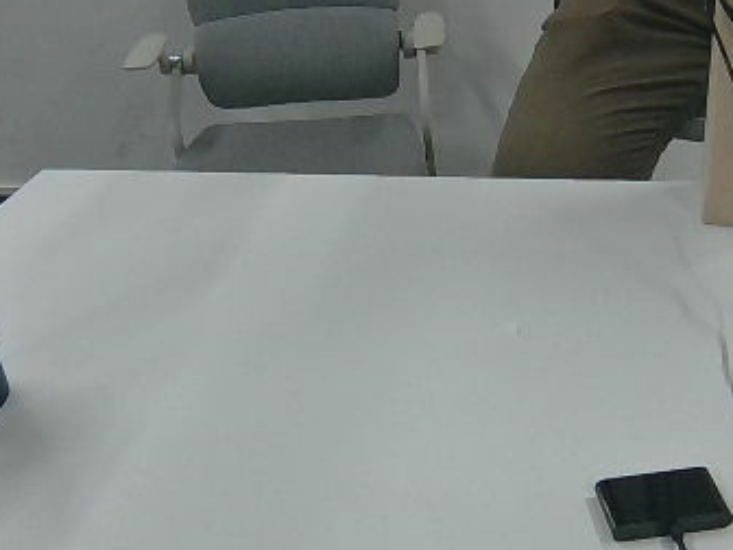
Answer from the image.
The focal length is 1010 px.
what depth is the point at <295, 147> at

197cm

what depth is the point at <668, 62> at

116cm

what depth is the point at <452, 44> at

225cm

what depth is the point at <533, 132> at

113cm

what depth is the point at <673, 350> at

77cm

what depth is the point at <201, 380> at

79cm

